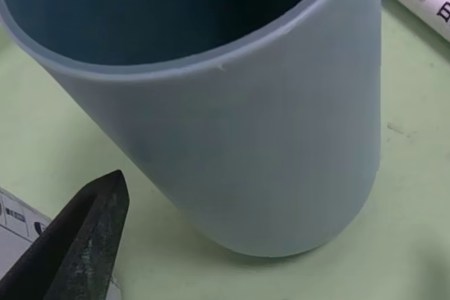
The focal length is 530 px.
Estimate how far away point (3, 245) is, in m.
0.122
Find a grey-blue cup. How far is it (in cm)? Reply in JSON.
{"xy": [193, 13], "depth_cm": 14.9}
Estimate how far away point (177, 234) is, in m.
0.188
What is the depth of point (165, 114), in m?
0.091
